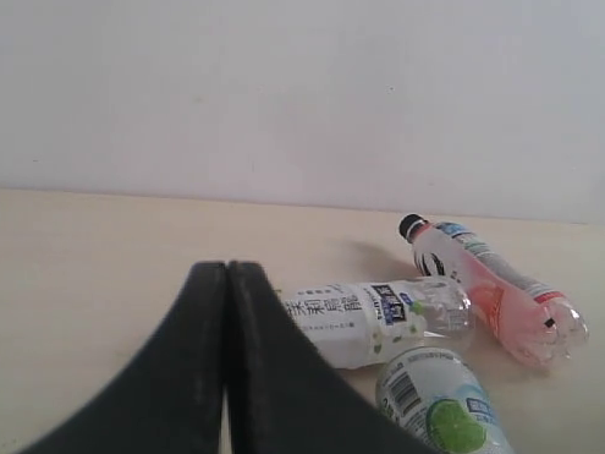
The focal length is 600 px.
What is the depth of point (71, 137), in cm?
66.3
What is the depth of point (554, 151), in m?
0.817
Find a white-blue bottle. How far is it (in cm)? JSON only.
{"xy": [374, 321], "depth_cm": 45.5}
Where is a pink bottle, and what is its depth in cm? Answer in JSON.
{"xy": [491, 289], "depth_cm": 52.2}
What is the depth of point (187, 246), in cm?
61.9
